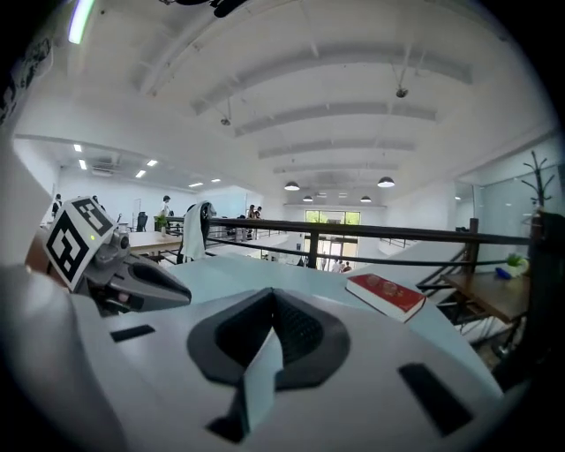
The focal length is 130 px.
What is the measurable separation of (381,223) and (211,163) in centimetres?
722.0

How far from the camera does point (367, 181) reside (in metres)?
5.12

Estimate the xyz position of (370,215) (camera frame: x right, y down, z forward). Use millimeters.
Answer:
(4439, -414, 5633)

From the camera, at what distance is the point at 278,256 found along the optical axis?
680.4 centimetres

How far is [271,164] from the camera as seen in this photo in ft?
17.21

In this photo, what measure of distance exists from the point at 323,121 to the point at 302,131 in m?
0.69

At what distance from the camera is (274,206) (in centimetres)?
618.0

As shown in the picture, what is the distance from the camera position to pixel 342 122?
8.871 feet

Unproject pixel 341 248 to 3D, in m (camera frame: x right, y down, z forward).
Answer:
(3.415, 1.286, 6.698)

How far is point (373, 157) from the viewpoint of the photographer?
3.79 meters

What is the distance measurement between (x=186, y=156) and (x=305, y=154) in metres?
3.66

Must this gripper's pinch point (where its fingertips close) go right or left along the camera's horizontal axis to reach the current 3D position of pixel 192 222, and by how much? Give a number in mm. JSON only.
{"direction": "left", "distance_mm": 678}

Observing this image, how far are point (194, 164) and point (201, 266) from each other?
9.850ft

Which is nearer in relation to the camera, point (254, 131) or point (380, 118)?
point (380, 118)

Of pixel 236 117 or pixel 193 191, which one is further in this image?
pixel 193 191

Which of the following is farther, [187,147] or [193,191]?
[193,191]

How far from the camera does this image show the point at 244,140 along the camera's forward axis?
147.57 inches

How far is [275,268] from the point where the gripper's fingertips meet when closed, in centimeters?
64.4

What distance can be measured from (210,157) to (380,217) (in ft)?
23.46

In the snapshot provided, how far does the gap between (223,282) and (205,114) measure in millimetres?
3633

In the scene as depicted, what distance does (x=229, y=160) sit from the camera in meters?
3.61

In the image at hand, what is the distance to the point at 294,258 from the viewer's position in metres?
6.70

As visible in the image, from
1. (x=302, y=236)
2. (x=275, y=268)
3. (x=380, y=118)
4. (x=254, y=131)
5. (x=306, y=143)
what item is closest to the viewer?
(x=275, y=268)

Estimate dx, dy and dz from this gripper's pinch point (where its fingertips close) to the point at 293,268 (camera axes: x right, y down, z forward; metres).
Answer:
(0.098, 0.197, 0.622)

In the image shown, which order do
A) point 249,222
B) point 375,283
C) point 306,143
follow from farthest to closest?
1. point 306,143
2. point 249,222
3. point 375,283

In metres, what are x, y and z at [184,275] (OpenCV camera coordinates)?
(-0.440, 0.243, 0.534)

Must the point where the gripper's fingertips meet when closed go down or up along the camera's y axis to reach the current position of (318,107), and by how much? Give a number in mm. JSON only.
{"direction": "up", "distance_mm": 2722}
